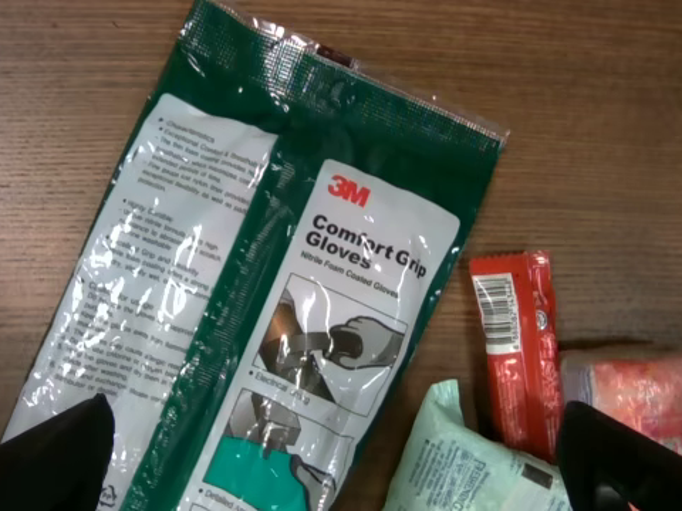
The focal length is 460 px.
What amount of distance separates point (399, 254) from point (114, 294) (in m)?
0.11

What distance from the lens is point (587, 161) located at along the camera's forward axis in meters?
0.20

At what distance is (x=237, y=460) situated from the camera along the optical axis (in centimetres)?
17.1

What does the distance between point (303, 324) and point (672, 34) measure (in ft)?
0.70

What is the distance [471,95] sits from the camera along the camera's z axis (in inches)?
7.92

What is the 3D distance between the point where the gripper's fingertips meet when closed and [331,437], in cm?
8.5

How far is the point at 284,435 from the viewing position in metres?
0.17

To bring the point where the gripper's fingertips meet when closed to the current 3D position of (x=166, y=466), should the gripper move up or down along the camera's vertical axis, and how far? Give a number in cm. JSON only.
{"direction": "down", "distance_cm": 4.4}

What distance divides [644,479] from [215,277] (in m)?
0.14

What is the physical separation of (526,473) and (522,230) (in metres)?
0.10

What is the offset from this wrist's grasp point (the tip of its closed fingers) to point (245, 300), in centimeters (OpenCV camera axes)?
(-3.5, -1.8, 7.9)

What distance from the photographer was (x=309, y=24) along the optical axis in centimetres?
19.6

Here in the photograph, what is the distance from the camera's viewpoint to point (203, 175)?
6.97 inches

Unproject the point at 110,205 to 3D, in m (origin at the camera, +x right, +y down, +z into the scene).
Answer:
(-0.088, -0.019, 0.173)

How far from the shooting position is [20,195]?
18.2cm

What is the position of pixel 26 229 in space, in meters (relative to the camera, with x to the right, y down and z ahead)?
(-0.126, -0.011, 0.181)

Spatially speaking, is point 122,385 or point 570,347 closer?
point 122,385

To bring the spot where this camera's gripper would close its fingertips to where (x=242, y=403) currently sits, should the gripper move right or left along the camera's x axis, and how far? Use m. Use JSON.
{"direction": "left", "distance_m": 0.035}

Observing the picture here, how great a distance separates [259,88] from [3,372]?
15.2 cm

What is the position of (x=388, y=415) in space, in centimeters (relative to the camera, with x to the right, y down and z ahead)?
(2.0, 6.6, 19.2)

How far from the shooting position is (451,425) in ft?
0.54

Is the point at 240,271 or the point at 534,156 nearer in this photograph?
the point at 240,271

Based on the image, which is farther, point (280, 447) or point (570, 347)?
point (570, 347)

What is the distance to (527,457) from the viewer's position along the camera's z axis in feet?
0.53

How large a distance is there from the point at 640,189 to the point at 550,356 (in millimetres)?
89
